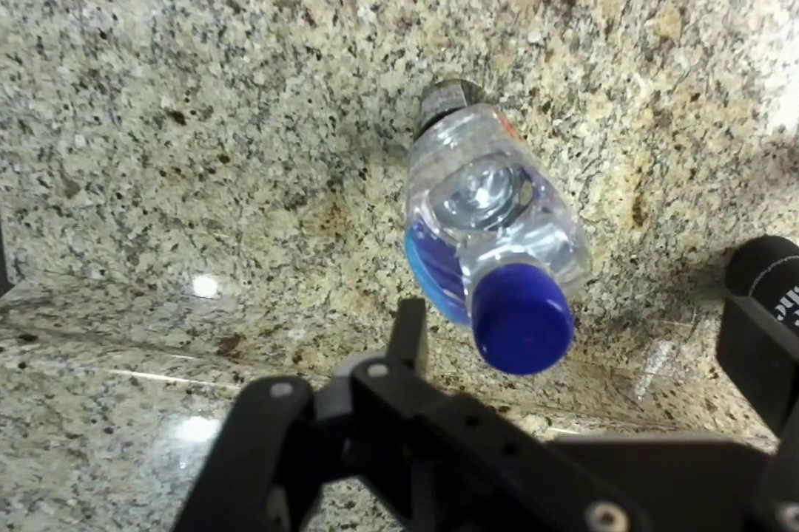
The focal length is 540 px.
The blue cap located at (x=522, y=320): how wide, in cm? Round it.
3
Which one is more distant from the lens: the bottle located at (x=496, y=241) or the blue cap located at (x=522, y=320)?
bottle
